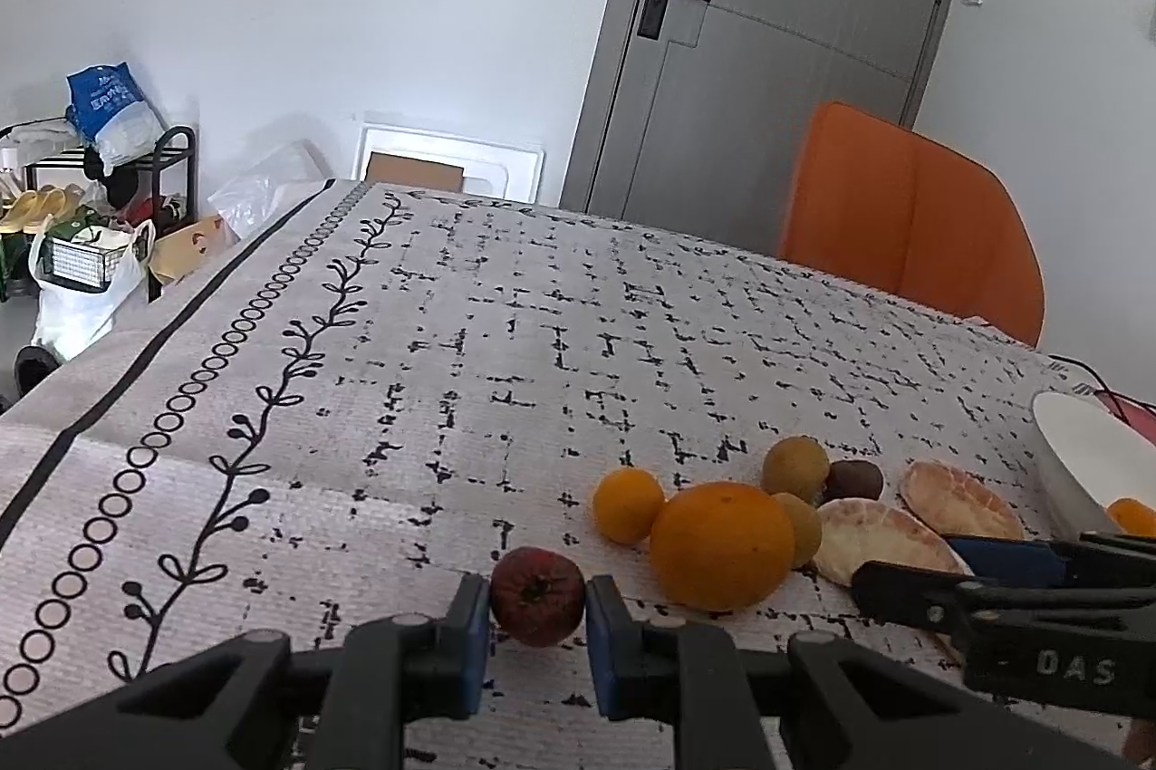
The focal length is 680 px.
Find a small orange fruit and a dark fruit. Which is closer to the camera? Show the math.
Small orange fruit: at (721, 544), depth: about 18.5 cm
Dark fruit: at (535, 589), depth: about 14.2 cm
Comparison: 14.2 < 18.5
Closer: dark fruit
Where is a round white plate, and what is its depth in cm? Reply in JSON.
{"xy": [1093, 462], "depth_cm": 32.9}
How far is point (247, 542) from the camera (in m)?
0.177
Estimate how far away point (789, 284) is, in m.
0.476
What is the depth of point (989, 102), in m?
1.186
